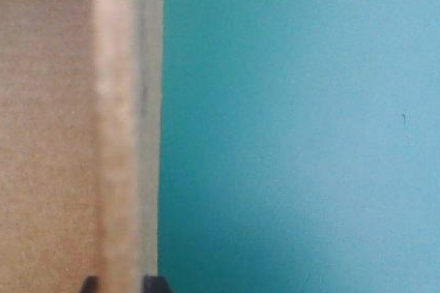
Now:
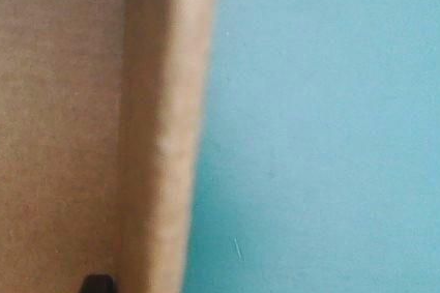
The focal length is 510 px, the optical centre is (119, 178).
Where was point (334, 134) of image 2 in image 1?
[334, 224]
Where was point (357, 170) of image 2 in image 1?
[350, 250]
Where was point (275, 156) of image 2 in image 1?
[293, 236]
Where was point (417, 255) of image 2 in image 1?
out of view
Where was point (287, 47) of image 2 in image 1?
[302, 167]
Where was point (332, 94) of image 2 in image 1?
[333, 198]
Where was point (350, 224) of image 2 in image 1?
[345, 288]
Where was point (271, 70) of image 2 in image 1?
[292, 181]
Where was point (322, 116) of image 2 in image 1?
[325, 212]
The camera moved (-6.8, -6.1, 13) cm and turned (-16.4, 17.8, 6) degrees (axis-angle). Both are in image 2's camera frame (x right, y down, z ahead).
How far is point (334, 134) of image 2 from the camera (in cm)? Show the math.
In image 1: (334, 224)
Lens distortion: small
Corrected for the turn = (334, 224) rotated by (16.4, -17.8, -6) degrees = (162, 64)
Shift in x = 162 - 334 = -172 px
Pixels from centre = 162 - 119 = 43 px
Depth = (focal length × move right - pixels from centre × move ahead) / shift = (510 × (-6.8) - 43 × 13) / (-172) = (-3468 - 559) / (-172) = -4027 / (-172) = 23.4 cm
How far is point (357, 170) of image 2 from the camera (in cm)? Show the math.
In image 1: (350, 250)
Lens distortion: small
Corrected for the turn = (350, 250) rotated by (16.4, -17.8, -6) degrees = (176, 87)
Shift in x = 176 - 357 = -181 px
Pixels from centre = 176 - 119 = 57 px
Depth = (focal length × move right - pixels from centre × move ahead) / shift = (510 × (-6.8) - 57 × 13) / (-181) = (-3468 - 741) / (-181) = -4209 / (-181) = 23.3 cm
